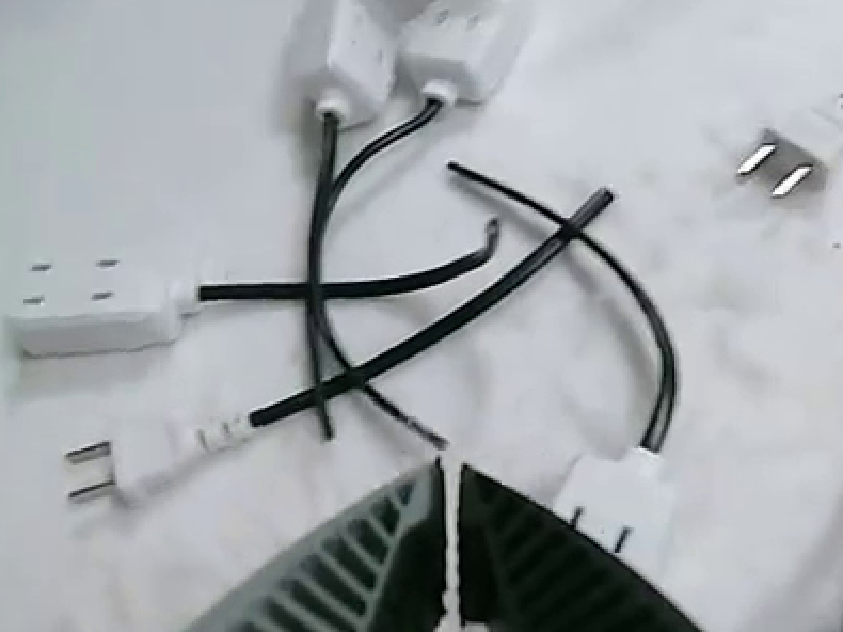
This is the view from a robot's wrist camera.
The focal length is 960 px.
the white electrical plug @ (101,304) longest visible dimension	6 cm
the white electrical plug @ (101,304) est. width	3 cm
